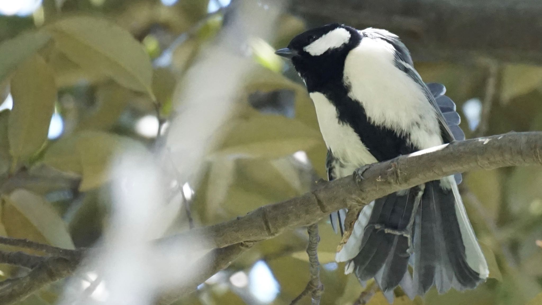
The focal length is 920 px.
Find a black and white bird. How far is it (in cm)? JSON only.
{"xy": [380, 132], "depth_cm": 43.6}
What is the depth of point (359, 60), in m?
0.44
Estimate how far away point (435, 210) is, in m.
0.45
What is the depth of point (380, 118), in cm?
43.2
